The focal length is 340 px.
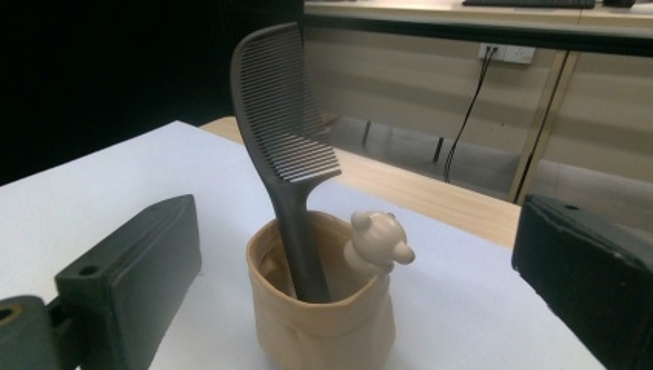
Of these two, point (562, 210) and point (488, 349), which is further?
point (488, 349)

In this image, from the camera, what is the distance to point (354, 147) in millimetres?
1939

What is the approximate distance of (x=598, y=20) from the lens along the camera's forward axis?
924 millimetres

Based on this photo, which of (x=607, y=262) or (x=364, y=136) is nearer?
(x=607, y=262)

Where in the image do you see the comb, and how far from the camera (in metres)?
[281, 130], 0.205 metres

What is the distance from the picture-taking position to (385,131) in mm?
2089

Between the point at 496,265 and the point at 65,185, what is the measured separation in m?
0.461

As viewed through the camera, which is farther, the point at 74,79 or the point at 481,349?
the point at 74,79

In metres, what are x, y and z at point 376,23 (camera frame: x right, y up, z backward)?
(0.153, 0.485, -1.008)

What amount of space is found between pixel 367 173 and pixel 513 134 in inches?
42.04

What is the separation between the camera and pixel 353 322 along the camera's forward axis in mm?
156

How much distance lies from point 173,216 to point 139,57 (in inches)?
40.98

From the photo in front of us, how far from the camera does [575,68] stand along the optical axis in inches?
41.61

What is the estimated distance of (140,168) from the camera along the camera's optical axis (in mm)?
416

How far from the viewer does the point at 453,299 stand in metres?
0.239

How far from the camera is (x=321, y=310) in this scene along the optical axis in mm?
149

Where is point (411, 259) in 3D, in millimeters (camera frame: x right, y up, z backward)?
(39, -34, -152)

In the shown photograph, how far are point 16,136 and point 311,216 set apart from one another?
76.1 centimetres
